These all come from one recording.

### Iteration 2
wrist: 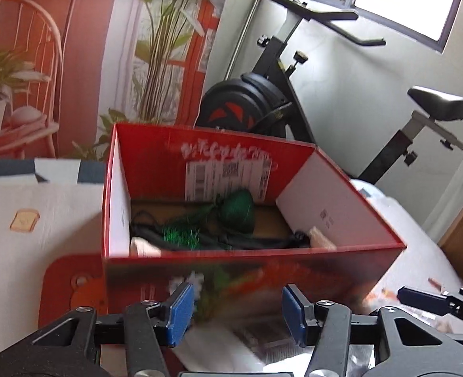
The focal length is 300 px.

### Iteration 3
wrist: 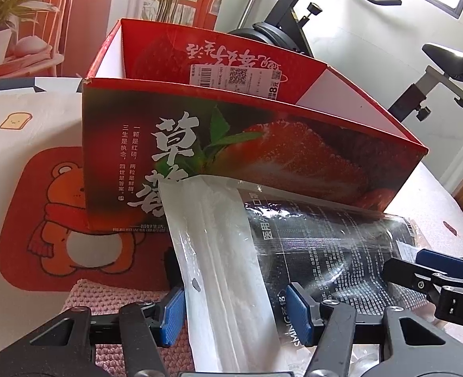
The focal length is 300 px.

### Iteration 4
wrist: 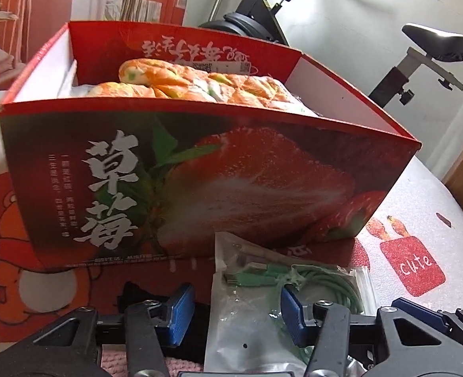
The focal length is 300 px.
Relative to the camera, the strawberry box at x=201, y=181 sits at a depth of 17.7 cm.
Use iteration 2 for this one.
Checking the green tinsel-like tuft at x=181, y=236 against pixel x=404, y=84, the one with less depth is the green tinsel-like tuft at x=181, y=236.
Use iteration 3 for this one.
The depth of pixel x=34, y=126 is 31.4 cm.
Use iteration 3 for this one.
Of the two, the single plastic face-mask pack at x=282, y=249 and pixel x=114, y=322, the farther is the single plastic face-mask pack at x=282, y=249.
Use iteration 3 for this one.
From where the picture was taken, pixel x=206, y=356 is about 12.1 cm away.
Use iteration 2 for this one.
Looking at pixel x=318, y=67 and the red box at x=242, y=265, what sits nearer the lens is the red box at x=242, y=265.
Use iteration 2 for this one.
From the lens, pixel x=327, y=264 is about 25.3 cm away.
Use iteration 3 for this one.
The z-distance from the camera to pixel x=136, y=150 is 18.7 cm.
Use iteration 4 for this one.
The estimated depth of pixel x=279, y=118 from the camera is 16.3 cm.
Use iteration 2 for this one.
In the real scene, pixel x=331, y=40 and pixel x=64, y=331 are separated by 140.6 cm, point to point.
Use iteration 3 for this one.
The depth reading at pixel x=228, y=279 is 14.9 cm.
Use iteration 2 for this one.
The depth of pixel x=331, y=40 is 117.1 cm.
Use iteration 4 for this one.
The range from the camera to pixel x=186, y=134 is 15.2 cm.
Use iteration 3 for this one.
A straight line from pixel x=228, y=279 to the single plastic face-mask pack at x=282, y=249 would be 4.0 cm long.
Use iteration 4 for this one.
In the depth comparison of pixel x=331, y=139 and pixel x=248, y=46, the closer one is pixel x=331, y=139.
